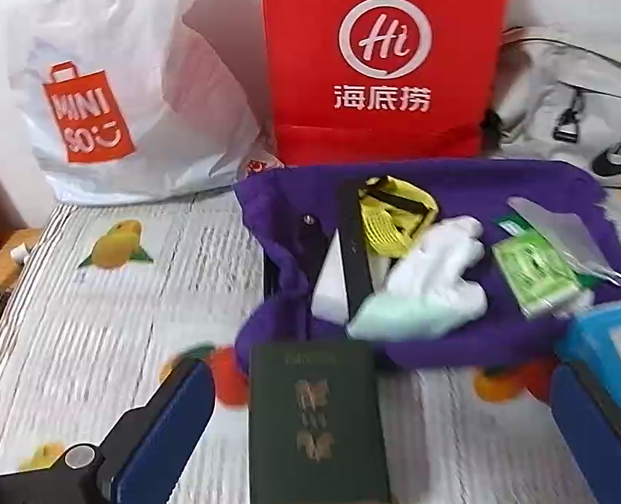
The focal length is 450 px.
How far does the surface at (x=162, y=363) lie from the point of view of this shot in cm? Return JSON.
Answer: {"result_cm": 34.0}
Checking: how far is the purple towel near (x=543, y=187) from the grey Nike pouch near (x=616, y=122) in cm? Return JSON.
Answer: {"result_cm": 11.8}
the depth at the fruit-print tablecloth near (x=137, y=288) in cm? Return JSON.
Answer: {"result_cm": 38.9}
